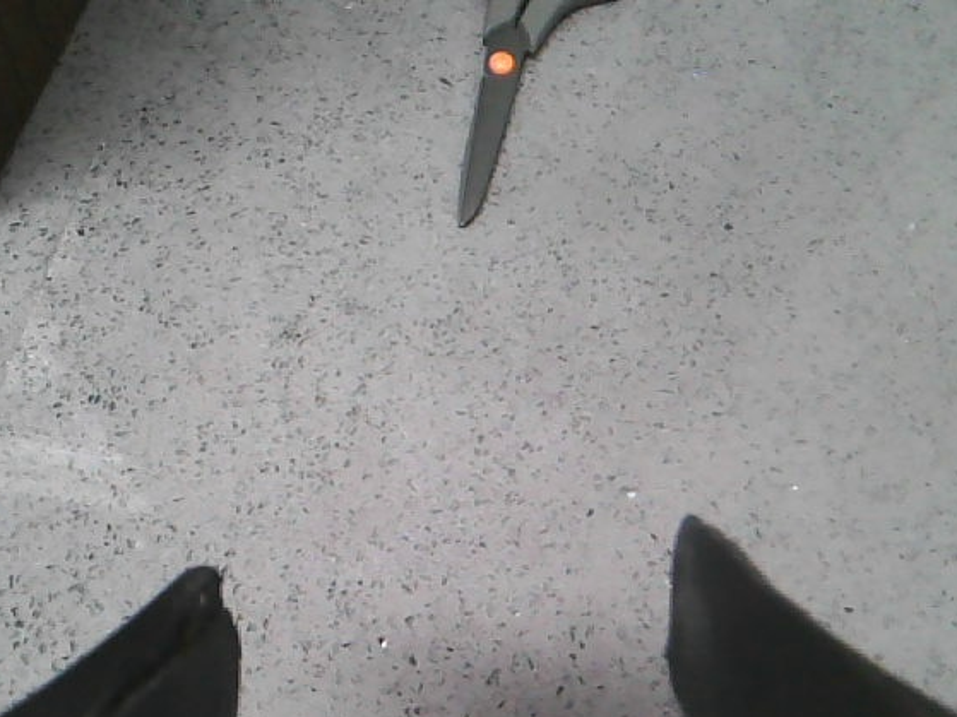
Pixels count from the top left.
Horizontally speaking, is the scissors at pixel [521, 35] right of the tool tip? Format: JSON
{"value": true}

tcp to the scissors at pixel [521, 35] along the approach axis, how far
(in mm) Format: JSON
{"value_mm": 280}

